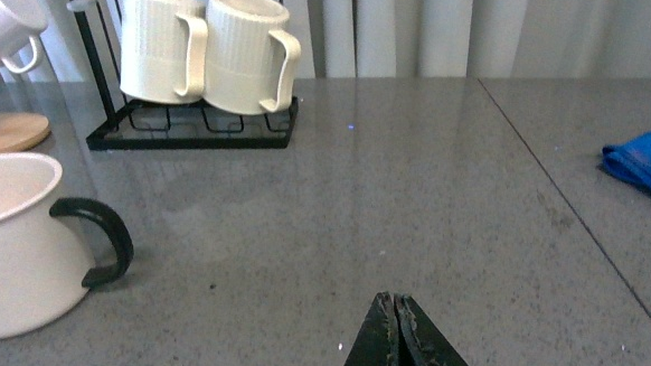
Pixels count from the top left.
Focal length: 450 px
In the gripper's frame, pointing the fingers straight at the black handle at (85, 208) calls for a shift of 16 centimetres to the left and 7 centimetres down.
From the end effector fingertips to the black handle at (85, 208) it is 23 centimetres.
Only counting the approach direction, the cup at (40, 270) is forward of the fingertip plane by 13 centimetres.
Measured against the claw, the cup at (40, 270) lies left.
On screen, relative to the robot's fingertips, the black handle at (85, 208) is higher.
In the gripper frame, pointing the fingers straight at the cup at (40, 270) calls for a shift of 19 centimetres to the left and 10 centimetres down.
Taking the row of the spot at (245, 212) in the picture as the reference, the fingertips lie below it.
